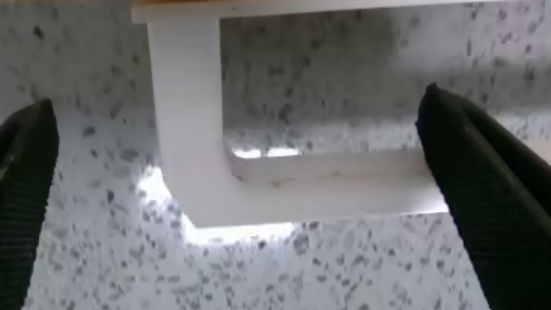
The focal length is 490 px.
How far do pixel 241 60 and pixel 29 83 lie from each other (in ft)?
0.20

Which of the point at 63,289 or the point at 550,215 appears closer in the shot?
the point at 550,215

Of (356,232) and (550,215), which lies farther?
(356,232)

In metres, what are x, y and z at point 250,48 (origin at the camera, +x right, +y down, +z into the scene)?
(-0.007, -0.030, 0.139)

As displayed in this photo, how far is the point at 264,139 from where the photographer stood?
0.15m

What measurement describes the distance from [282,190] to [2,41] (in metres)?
0.09

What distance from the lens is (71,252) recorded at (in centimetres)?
15.1

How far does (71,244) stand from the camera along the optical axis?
15.0cm

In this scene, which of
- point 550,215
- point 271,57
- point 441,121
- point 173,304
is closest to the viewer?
point 550,215

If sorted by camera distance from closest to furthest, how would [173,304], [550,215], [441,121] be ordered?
[550,215]
[441,121]
[173,304]

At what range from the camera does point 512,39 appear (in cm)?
15.5

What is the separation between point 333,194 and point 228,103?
0.136 feet

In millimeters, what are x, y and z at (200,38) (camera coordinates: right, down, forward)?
(-16, -25, 103)

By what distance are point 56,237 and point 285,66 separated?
8.9 centimetres

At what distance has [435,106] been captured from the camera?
0.385 feet

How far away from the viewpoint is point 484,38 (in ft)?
0.50

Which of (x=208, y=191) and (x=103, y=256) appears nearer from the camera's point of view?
(x=208, y=191)

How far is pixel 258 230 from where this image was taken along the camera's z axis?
16.2cm

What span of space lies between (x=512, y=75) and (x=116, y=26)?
4.72 inches

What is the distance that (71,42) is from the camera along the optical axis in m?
0.13

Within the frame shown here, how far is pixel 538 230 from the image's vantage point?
8.4cm

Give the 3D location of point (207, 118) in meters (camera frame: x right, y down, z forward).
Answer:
(-0.016, -0.009, 0.113)

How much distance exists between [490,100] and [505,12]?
0.087 ft
